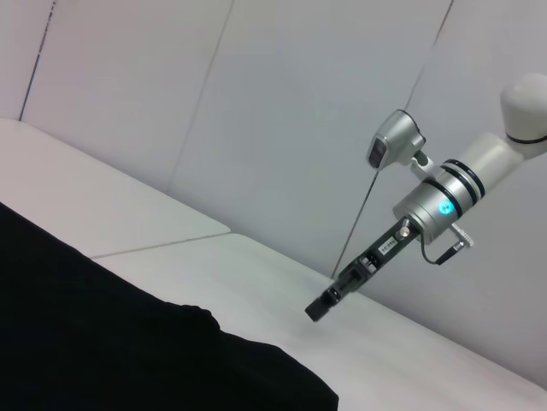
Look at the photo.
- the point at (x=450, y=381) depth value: 66.7 centimetres.
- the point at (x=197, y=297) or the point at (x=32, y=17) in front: The point at (x=197, y=297).
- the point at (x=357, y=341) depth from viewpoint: 67.2 centimetres.
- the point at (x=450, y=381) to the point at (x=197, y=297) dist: 33.9 centimetres.
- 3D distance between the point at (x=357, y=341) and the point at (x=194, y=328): 25.2 centimetres.
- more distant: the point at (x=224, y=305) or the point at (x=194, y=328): The point at (x=224, y=305).
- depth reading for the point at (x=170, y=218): 86.5 centimetres.
